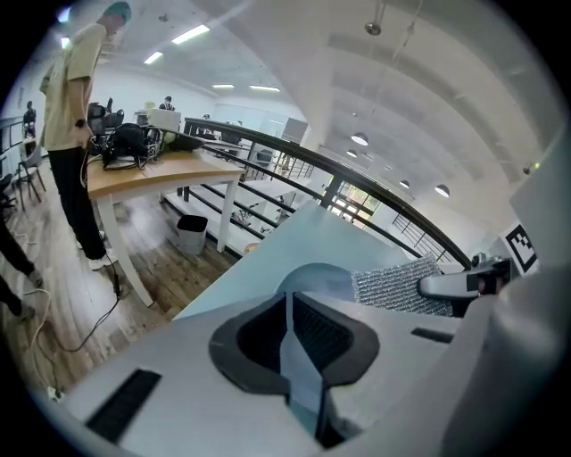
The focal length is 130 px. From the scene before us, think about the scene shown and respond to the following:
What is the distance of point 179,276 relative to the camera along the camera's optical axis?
83.9cm

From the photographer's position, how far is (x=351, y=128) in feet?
14.89

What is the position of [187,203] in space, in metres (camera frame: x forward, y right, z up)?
(1.392, -1.200, 0.284)

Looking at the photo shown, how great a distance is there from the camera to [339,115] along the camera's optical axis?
13.849 feet

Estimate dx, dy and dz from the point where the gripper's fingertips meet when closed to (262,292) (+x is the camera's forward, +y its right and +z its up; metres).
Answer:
(0.090, -0.047, -0.050)

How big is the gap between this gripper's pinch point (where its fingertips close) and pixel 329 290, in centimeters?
17.2

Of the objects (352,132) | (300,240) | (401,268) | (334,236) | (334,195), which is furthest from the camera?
(352,132)

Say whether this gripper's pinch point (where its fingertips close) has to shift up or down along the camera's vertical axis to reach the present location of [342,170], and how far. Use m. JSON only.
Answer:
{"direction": "up", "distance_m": 0.403}

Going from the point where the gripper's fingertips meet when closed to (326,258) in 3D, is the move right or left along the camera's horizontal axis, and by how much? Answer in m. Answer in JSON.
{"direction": "right", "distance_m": 0.096}

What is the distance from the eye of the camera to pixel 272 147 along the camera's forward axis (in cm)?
83.9

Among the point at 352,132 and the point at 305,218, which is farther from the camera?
the point at 352,132

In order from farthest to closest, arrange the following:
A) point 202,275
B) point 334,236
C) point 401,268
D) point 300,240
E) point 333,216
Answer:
1. point 202,275
2. point 333,216
3. point 334,236
4. point 300,240
5. point 401,268

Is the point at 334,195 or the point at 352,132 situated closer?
the point at 334,195

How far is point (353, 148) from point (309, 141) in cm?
245.8

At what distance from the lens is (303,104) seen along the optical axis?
2.82m

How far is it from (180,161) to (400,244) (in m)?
1.47

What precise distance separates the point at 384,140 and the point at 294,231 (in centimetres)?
638.7

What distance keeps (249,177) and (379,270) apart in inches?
139.66

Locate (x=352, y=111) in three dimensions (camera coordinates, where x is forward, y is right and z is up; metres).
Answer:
(3.658, 2.346, 4.197)

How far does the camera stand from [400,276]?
146 mm

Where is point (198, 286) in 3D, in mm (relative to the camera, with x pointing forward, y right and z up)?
(857, -668, -440)

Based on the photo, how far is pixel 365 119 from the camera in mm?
3701

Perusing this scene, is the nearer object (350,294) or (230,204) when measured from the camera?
(350,294)

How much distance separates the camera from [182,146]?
0.71 metres

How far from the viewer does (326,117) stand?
4367 mm

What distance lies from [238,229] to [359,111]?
18.069ft

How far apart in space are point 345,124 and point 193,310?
21.905 feet
